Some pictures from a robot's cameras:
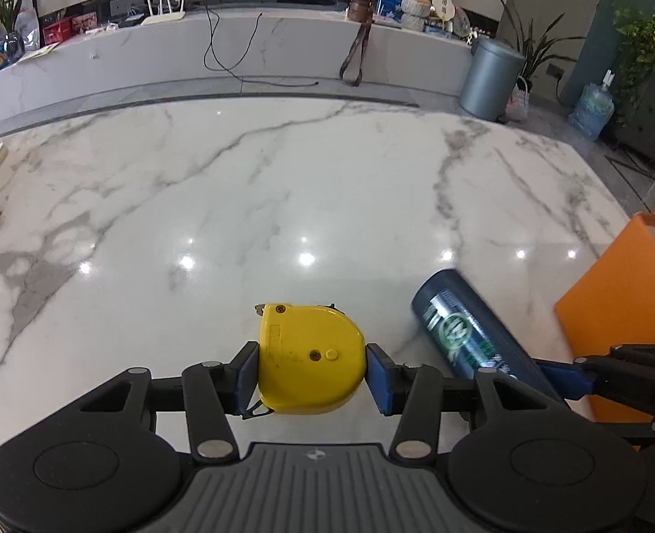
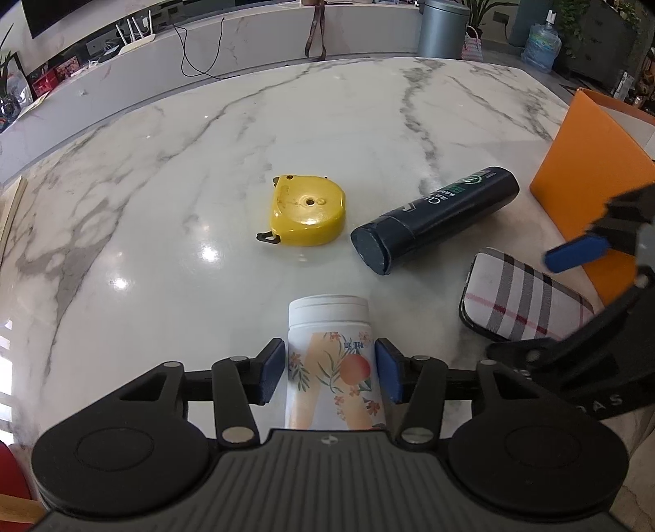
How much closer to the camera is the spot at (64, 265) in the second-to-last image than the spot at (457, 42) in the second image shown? 93.8 centimetres.
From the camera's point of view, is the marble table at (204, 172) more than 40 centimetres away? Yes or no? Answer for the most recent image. No.
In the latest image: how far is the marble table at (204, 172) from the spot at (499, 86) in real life 44.7 centimetres.
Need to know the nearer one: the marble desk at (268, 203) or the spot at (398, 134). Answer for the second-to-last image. The marble desk at (268, 203).
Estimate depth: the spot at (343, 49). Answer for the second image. 127.2 centimetres.
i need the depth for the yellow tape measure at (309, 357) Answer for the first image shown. 13.2 centimetres.
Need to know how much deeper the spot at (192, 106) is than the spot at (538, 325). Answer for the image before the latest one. 12.5 centimetres.
